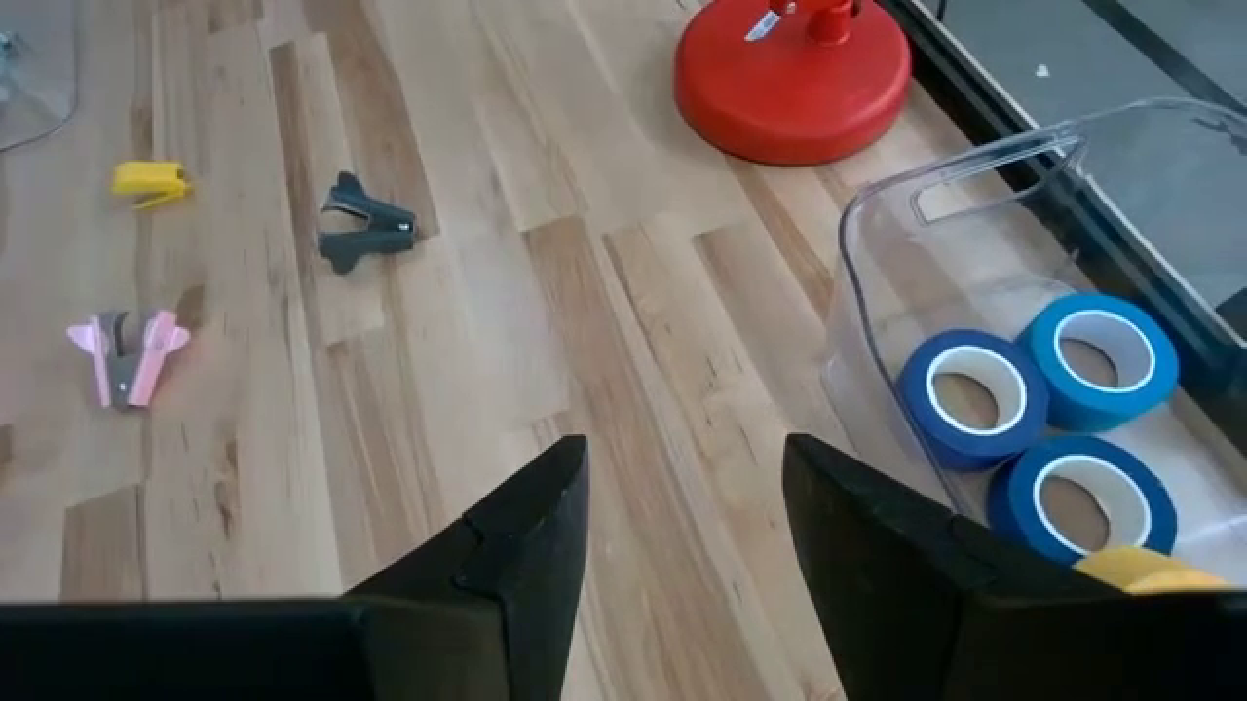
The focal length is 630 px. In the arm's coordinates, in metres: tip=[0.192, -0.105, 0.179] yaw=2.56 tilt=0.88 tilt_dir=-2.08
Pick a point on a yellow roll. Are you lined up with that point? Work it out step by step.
Yellow roll: pixel (1133, 567)
Going straight down, the gripper lands at: (696, 609)
Offset right in the picture ≈ 0.156 m
Offset up in the picture ≈ 0.005 m
Picture right, in the arm's axes = (cos(yaw), sin(yaw)) = (cos(2.56), sin(2.56)) = (-0.836, 0.549)
Picture up, in the arm's axes = (-sin(yaw), cos(yaw)) = (-0.549, -0.836)
Move = offset right · picture right + offset up · picture up = 0.156 · (-0.836, 0.549) + 0.005 · (-0.549, -0.836) = (-0.133, 0.081) m
New position = tip + move = (0.192, -0.105) + (-0.133, 0.081) = (0.059, -0.024) m
Distance to move = √((-0.133)² + 0.081²) = 0.156 m
Lined up (within 0.02 m)? 0.156 ≥ 0.02, so no
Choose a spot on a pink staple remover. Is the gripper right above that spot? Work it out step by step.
Pink staple remover: pixel (127, 370)
Going straight down, the gripper lands at: (696, 609)
Offset right in the picture ≈ -0.300 m
Offset up in the picture ≈ 0.119 m
Picture right, in the arm's axes = (cos(yaw), sin(yaw)) = (cos(2.56), sin(2.56)) = (-0.836, 0.549)
Picture up, in the arm's axes = (-sin(yaw), cos(yaw)) = (-0.549, -0.836)
Move = offset right · picture right + offset up · picture up = -0.300 · (-0.836, 0.549) + 0.119 · (-0.549, -0.836) = (0.185, -0.264) m
New position = tip + move = (0.192, -0.105) + (0.185, -0.264) = (0.377, -0.369) m
Distance to move = √(0.185² + (-0.264)²) = 0.322 m
Lined up (within 0.02 m)? 0.322 ≥ 0.02, so no
